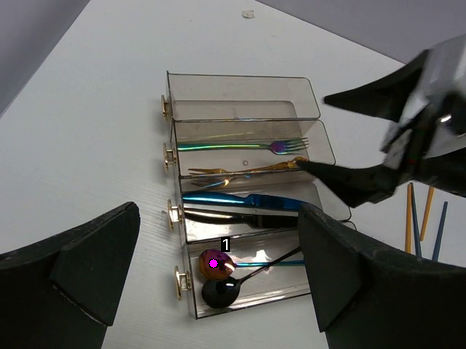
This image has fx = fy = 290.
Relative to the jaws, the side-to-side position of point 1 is 1.2 cm left.
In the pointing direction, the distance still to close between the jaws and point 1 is 5.8 cm.
